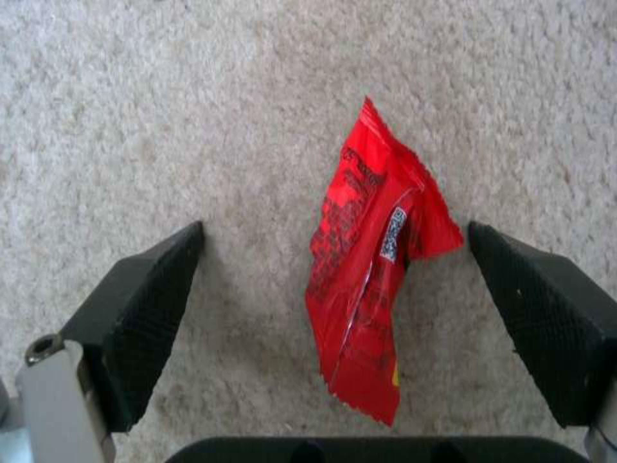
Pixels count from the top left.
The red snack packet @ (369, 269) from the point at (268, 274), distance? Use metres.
About 0.043 metres apart.

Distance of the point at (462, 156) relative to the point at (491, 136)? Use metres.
approx 0.015 metres

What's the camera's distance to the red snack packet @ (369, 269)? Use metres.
It's roughly 0.107 metres from the lens.

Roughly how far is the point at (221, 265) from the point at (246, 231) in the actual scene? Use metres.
approx 0.015 metres

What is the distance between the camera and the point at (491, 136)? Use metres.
Looks like 0.132 metres.

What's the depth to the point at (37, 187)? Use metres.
That's 0.127 metres.

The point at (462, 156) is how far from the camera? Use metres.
0.131 metres.

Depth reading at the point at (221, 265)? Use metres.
Estimated at 0.127 metres.

